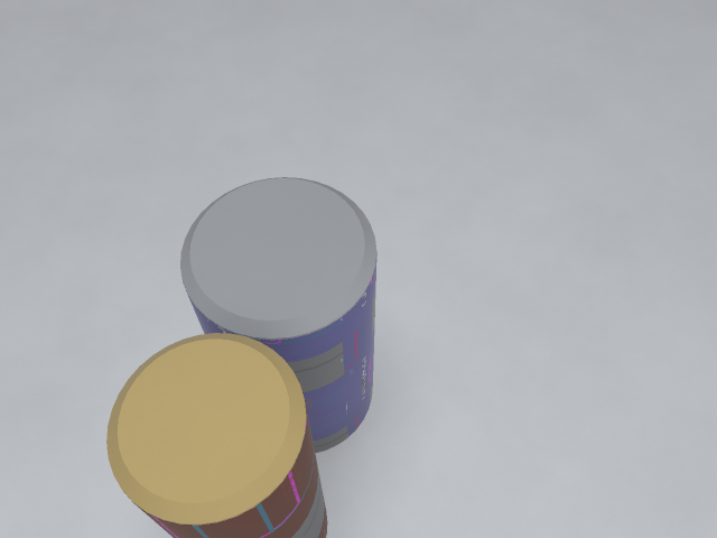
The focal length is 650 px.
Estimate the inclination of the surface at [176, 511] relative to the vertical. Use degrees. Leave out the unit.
45
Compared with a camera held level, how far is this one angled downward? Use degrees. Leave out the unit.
56
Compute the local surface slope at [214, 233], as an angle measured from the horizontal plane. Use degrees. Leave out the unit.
0
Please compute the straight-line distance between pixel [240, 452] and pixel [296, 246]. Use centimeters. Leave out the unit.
7
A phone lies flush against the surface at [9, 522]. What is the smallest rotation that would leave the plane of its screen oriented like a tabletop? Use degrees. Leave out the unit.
0
